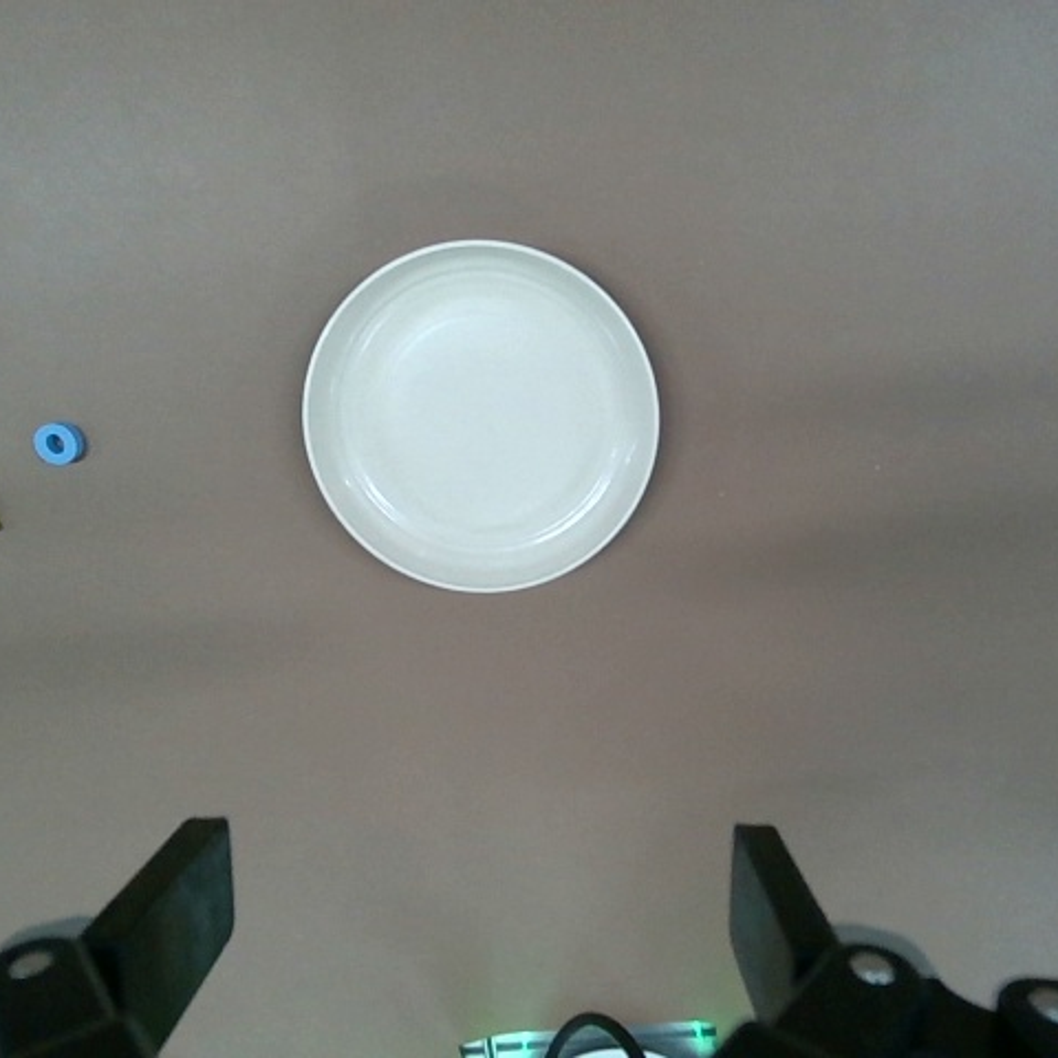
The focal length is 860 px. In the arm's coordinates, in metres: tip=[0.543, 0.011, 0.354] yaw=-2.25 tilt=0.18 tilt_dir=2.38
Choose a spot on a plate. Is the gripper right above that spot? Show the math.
Plate: pixel (479, 413)
Spot straight below the gripper: (529, 459)
Offset right in the picture ≈ -0.028 m
Offset up in the picture ≈ 0.026 m
Picture right, in the arm's axes = (cos(yaw), sin(yaw)) = (cos(-2.25), sin(-2.25)) = (-0.628, -0.778)
Picture up, in the arm's axes = (-sin(yaw), cos(yaw)) = (0.778, -0.628)
Move = offset right * picture right + offset up * picture up = -0.028 * (-0.628, -0.778) + 0.026 * (0.778, -0.628) = (0.038, 0.005) m
Target = tip + move = (0.543, 0.011) + (0.038, 0.005) = (0.581, 0.016) m
Length of the move = sqrt(0.038^2 + 0.005^2) = 0.038 m
Lined up (within 0.02 m)? 0.038 >= 0.02, so no
